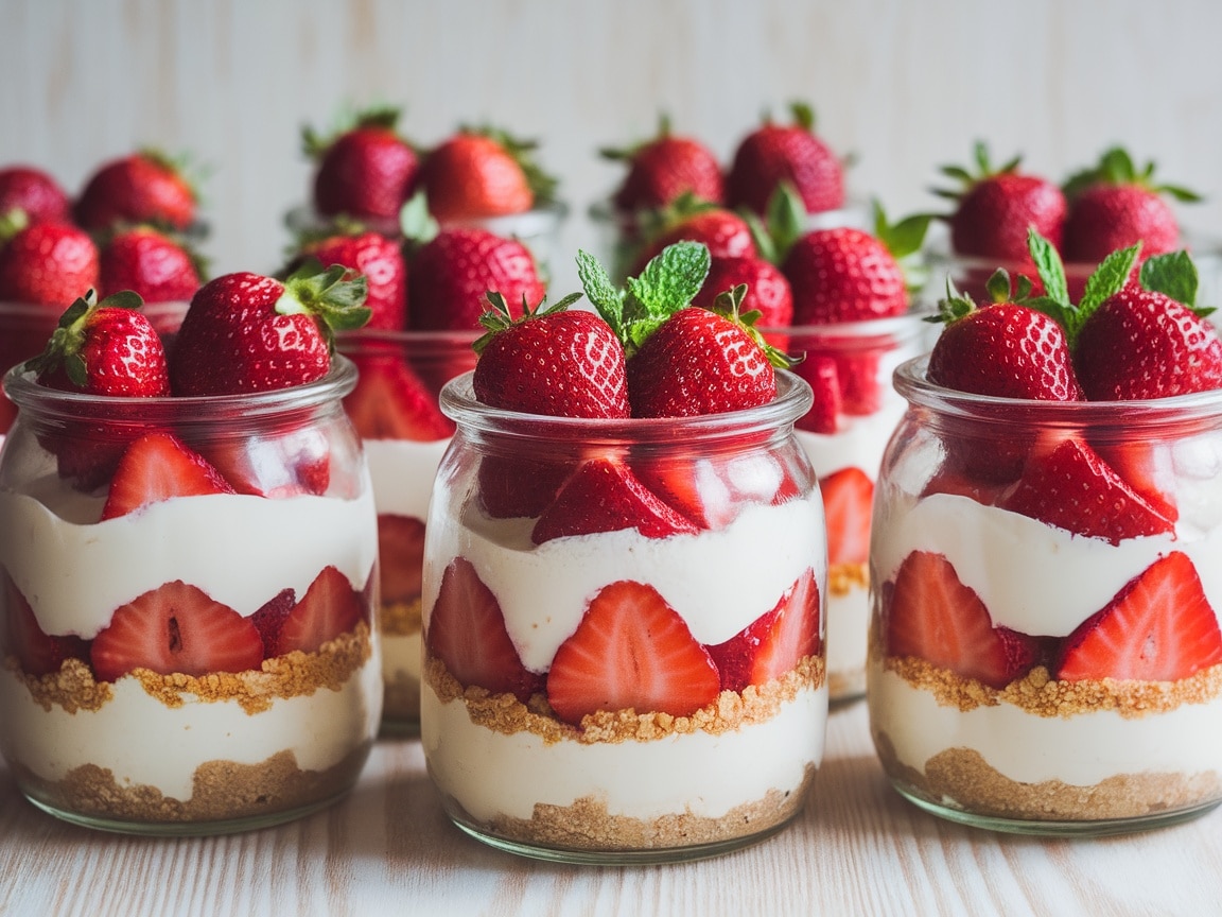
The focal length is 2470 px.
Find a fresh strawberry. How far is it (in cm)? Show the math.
Pixel: (263, 331)
Endpoints: (170, 366), (363, 295)
Span in the image = sqrt((363 - 170)**2 + (366 - 295)**2) = 206 px
Real span ~ 4.1 cm
Distance = focal length * real span / span in the image = 2470 * 4.1 / 206 = 49.2 cm
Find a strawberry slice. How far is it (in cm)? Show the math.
Pixel: (176, 636)
Endpoints: (93, 640), (258, 633)
Span in the image = sqrt((258 - 93)**2 + (640 - 633)**2) = 165 px
Real span ~ 3.2 cm
Distance = focal length * real span / span in the image = 2470 * 3.2 / 165 = 47.9 cm
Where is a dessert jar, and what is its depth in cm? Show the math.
Pixel: (622, 629)
Endpoints: (611, 861), (636, 420)
Span in the image = sqrt((636 - 611)**2 + (861 - 420)**2) = 442 px
Real span ~ 8.4 cm
Distance = focal length * real span / span in the image = 2470 * 8.4 / 442 = 46.9 cm
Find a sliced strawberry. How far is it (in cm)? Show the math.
Pixel: (1083, 497)
Endpoints: (1022, 476), (1173, 529)
Span in the image = sqrt((1173 - 1022)**2 + (529 - 476)**2) = 160 px
Real span ~ 3.1 cm
Distance = focal length * real span / span in the image = 2470 * 3.1 / 160 = 47.9 cm
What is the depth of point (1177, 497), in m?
0.475
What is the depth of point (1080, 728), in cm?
48.3
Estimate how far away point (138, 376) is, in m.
0.482
